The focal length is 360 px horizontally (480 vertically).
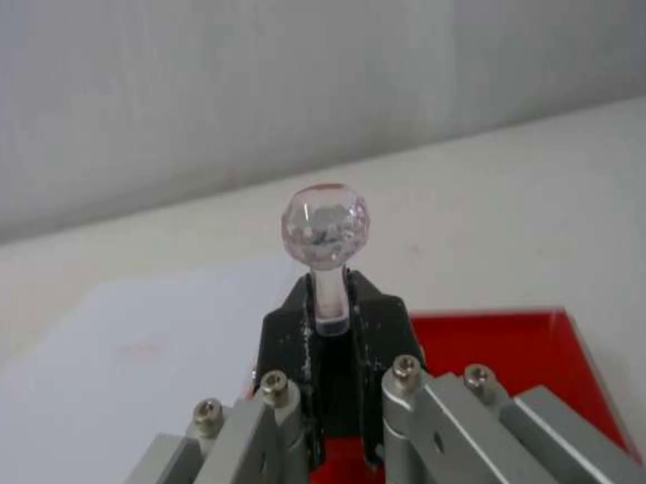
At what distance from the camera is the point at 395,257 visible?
29.3 cm

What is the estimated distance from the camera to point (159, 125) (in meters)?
0.540

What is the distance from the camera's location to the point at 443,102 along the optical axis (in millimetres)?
495

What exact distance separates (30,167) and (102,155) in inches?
5.49

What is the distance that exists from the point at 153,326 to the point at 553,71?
1.725 feet

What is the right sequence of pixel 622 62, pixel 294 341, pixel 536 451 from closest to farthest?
1. pixel 536 451
2. pixel 294 341
3. pixel 622 62

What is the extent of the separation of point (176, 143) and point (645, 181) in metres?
0.559

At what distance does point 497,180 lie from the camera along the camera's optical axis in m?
0.369

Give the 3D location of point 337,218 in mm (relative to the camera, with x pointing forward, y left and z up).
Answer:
(114, -4, 5)

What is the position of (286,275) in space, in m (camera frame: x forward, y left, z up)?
(0.318, 0.032, -0.022)

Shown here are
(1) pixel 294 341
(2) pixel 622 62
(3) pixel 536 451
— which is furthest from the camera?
(2) pixel 622 62

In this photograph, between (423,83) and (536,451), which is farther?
(423,83)

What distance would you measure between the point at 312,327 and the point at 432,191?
300 millimetres

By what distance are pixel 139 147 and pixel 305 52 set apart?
28.5 cm

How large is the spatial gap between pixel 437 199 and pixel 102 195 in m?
0.529

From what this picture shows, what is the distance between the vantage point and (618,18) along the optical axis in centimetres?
45.0

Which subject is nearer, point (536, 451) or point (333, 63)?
point (536, 451)

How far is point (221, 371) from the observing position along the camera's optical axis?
0.763ft

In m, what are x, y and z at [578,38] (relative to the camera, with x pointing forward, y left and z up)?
(0.460, -0.323, 0.193)

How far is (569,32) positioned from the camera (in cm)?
45.8

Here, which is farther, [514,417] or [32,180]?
[32,180]

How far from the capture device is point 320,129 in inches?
20.52

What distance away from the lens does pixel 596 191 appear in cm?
31.4
